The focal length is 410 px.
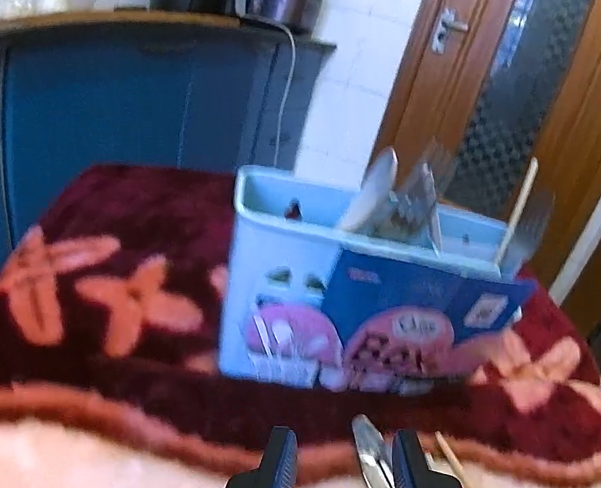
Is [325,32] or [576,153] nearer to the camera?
[576,153]

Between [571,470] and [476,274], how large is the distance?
0.571ft

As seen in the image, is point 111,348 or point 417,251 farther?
point 111,348

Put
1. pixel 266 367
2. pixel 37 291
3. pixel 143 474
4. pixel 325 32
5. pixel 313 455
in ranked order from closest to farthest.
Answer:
pixel 143 474 < pixel 313 455 < pixel 266 367 < pixel 37 291 < pixel 325 32

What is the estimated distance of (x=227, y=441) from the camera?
200 millimetres

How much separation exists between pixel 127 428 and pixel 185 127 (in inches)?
33.96

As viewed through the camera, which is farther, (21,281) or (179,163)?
(179,163)

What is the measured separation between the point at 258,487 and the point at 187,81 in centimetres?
93.2

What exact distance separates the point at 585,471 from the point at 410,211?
23.3cm

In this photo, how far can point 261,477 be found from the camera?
8.7 cm

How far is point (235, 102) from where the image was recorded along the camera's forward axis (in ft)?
3.60

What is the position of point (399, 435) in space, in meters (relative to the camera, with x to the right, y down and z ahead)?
(0.027, 0.052, 0.102)

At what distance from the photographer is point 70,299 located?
27.4 cm

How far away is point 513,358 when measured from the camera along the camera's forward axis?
1.096ft

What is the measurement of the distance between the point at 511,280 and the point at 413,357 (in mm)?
76

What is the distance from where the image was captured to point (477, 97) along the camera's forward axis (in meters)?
1.33

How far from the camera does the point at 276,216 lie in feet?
0.83

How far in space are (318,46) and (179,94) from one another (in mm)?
729

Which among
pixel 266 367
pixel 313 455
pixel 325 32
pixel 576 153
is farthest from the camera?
pixel 325 32

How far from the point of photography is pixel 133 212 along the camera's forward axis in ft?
1.30

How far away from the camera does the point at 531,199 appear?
25.4 cm

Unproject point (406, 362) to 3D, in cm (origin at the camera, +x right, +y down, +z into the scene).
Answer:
(6.4, 7.1, 23.6)

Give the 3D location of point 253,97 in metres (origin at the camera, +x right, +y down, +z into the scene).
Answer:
(-0.145, -0.444, 1.179)
